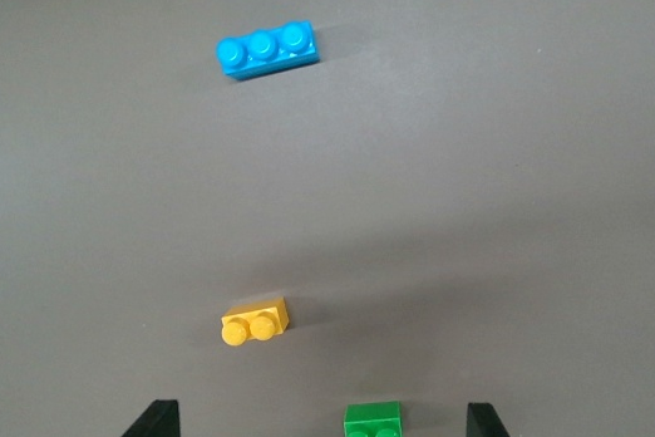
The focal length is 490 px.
The sideways and vertical offset from the gripper's axis to the green two-stud brick at <370, 423> is 25 millimeters to the right and 185 millimeters down.
The vertical component of the block at <267, 50>'s offset from the gripper axis, in the wrist image, is 205 millimeters up.
With the gripper as reference, the block at <267, 50> sits to the left.
The distance from the camera to the green two-stud brick at <370, 423> comes out to 536 millimeters.
